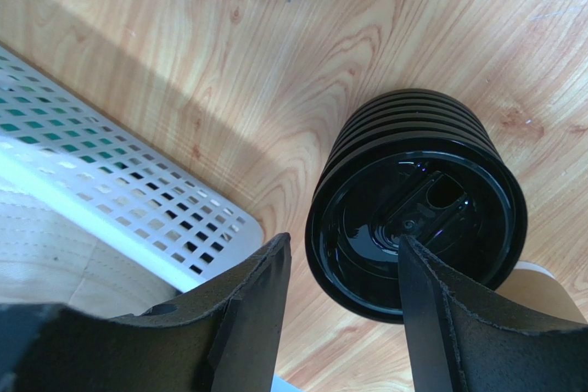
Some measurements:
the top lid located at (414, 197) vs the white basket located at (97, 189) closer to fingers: top lid
